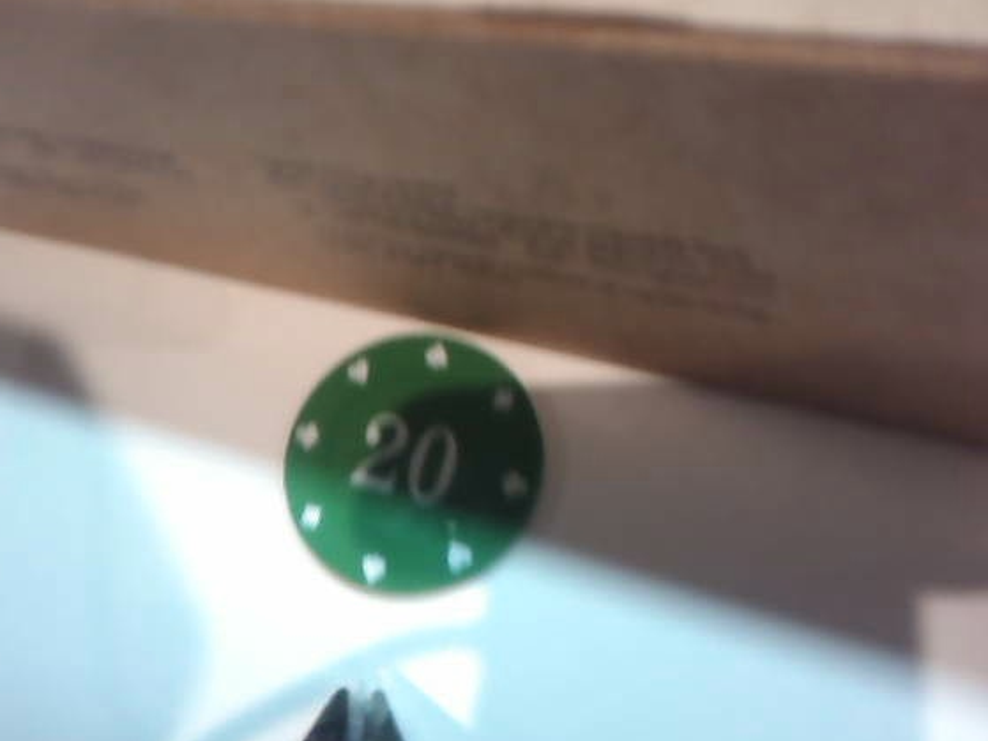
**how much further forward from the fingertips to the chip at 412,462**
Around 3.0 cm

